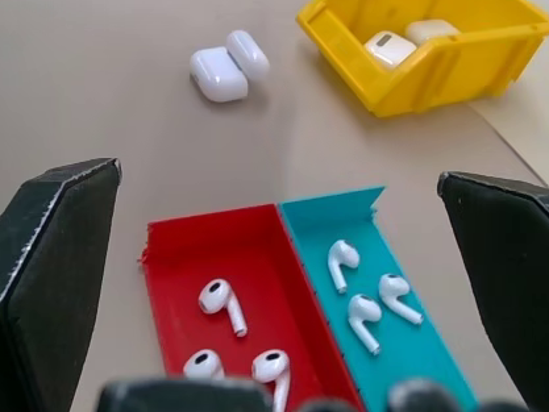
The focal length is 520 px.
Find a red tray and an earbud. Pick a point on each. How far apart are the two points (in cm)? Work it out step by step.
Red tray: at (240, 246), depth ~ 29.6 cm
Earbud: at (216, 296), depth ~ 26.4 cm
Gap across the image ~ 2.3 cm
Depth gap = 29.6 - 26.4 = 3.2 cm
Distance = sqrt(gap across the image**2 + depth gap**2) = sqrt(2.3**2 + 3.2**2) = 3.9 cm
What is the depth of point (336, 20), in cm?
41.8
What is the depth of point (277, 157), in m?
0.355
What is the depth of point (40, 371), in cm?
6.2
